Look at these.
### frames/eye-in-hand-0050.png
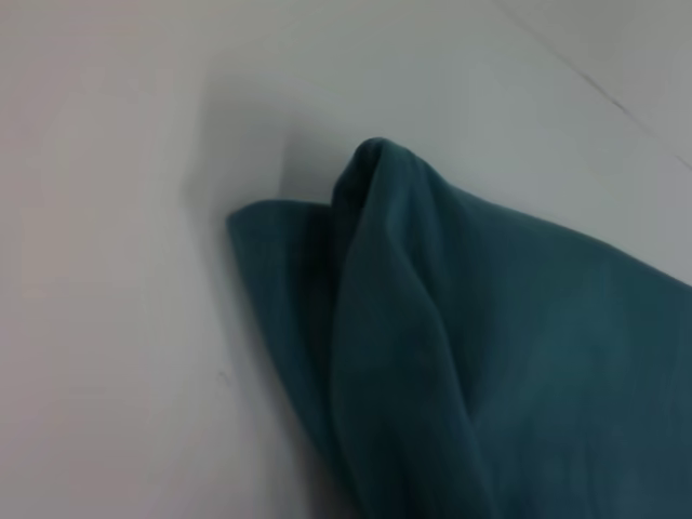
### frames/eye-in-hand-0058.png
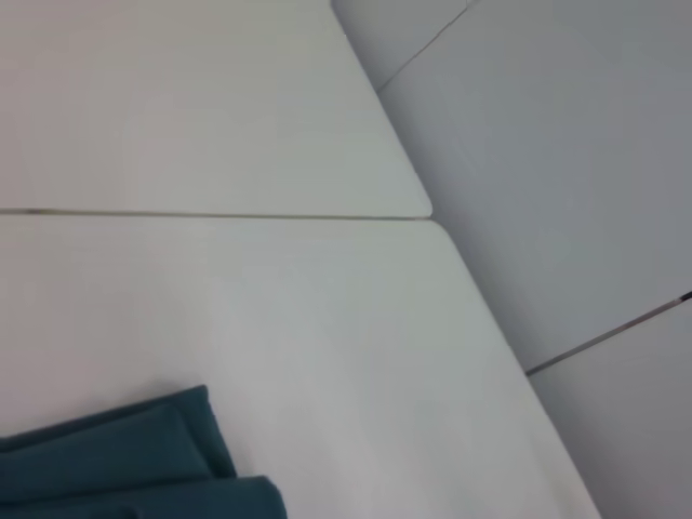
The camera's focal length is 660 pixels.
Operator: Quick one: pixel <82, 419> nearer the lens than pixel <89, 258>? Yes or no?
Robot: Yes
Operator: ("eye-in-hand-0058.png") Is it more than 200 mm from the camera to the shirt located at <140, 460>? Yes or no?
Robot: Yes
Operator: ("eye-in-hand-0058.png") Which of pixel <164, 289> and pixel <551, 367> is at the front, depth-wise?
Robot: Pixel <164, 289>, by the look of it.
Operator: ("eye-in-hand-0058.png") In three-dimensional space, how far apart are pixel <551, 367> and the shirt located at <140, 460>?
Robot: Around 499 mm, point to point.
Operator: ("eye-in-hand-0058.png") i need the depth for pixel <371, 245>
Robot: The camera is 610 mm from pixel <371, 245>.
